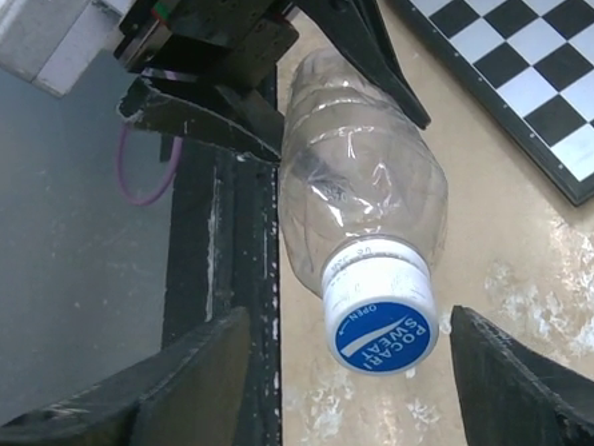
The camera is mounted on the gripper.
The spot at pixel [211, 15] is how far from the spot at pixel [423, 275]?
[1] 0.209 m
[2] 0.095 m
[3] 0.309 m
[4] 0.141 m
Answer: [4]
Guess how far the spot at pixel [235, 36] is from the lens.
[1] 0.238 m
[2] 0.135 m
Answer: [1]
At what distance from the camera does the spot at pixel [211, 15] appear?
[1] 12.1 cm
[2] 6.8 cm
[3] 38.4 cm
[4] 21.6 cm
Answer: [4]
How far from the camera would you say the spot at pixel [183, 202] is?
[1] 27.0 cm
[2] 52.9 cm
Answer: [2]
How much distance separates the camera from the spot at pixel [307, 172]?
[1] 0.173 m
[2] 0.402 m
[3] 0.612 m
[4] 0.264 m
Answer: [1]
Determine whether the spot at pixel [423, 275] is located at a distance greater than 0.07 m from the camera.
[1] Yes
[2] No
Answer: [1]
